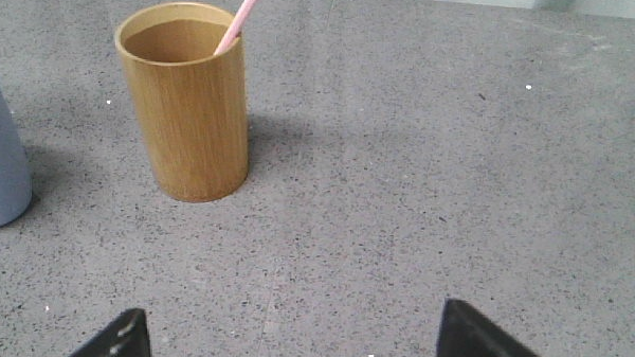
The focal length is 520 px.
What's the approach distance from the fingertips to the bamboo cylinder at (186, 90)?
about 237 millimetres
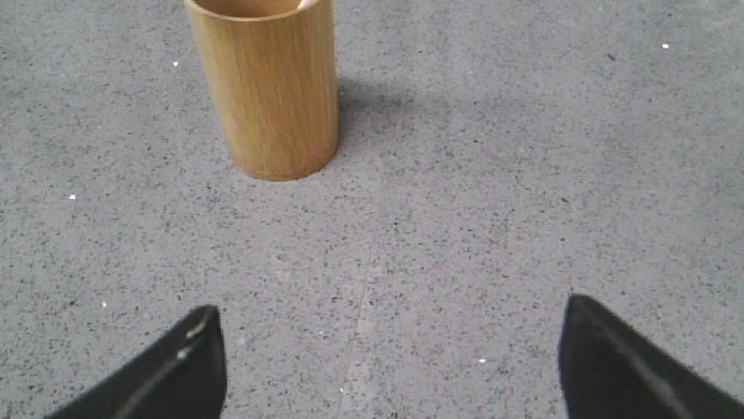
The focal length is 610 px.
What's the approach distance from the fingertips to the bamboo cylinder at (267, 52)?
about 238 millimetres
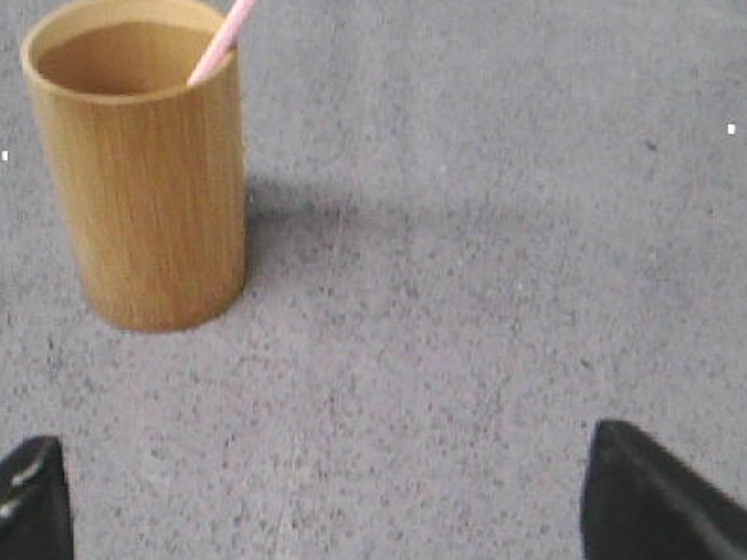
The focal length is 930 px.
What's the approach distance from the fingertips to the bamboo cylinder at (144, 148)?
about 239 millimetres
